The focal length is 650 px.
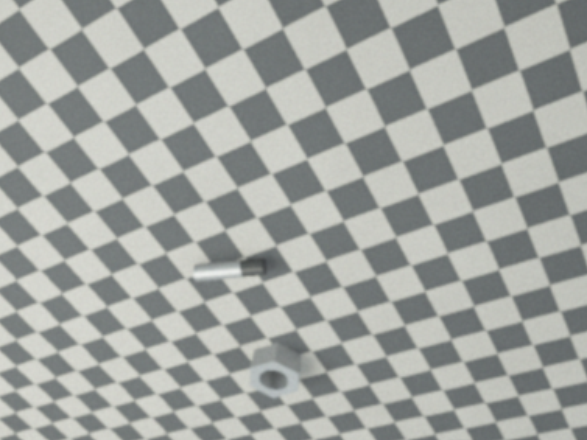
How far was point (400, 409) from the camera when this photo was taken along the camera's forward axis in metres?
0.45

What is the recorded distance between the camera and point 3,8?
0.32 m

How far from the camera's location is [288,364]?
0.42 meters

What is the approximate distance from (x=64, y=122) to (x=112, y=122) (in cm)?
2.7

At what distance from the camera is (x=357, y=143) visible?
1.100 ft

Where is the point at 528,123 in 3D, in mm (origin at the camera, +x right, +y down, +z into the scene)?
(112, -46, 318)

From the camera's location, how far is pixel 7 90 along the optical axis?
341mm

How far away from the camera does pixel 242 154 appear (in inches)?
13.66

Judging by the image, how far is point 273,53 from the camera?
1.026 feet

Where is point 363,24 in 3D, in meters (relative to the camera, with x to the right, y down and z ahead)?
(0.031, -0.088, 0.300)

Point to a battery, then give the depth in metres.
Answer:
(229, 269), 0.383 metres

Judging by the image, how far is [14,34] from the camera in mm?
322

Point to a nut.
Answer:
(274, 378)
